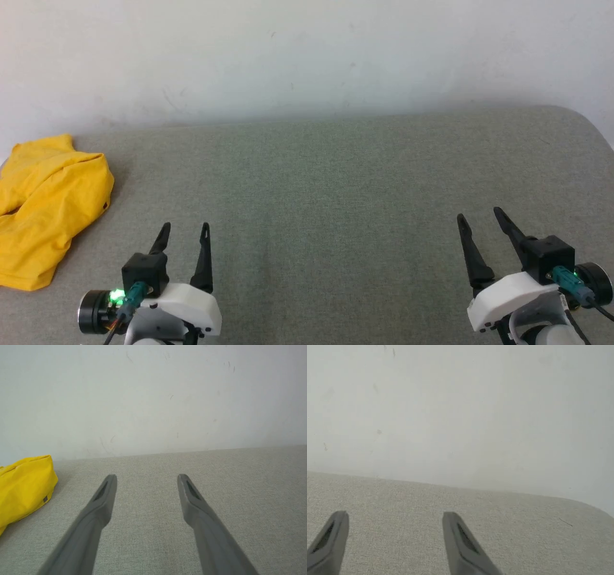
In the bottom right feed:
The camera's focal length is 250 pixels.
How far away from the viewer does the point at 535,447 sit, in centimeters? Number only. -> 58.1
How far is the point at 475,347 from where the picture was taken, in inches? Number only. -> 18.8
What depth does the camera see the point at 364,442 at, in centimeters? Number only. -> 53.6
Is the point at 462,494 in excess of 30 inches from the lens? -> no
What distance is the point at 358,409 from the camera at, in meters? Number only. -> 0.503
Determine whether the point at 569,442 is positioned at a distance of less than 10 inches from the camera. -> no
